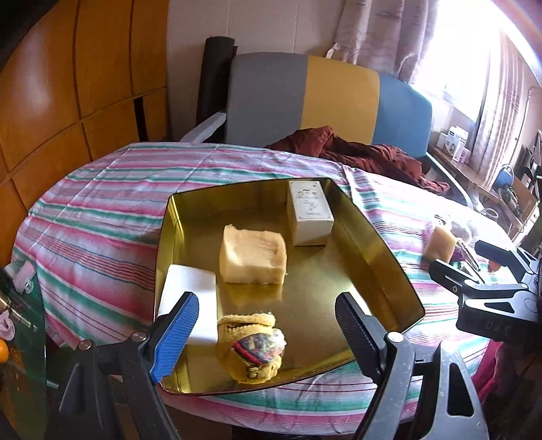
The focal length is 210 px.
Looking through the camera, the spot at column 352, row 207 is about 30.0 centimeters away.
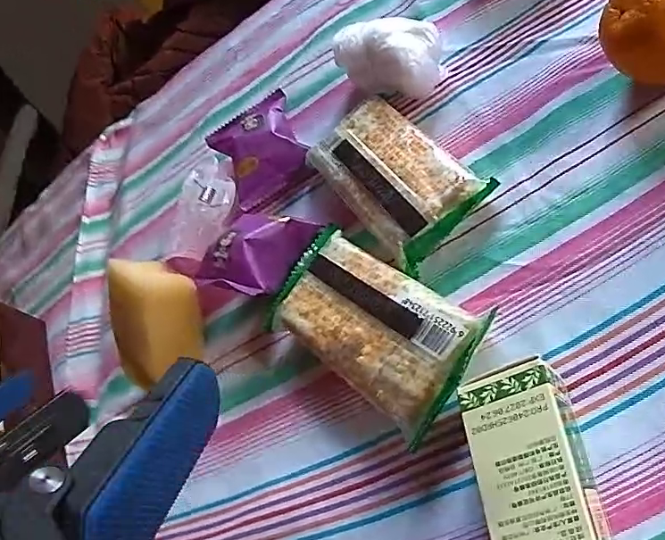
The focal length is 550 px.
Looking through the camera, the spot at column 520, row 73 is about 25.5 centimeters away.
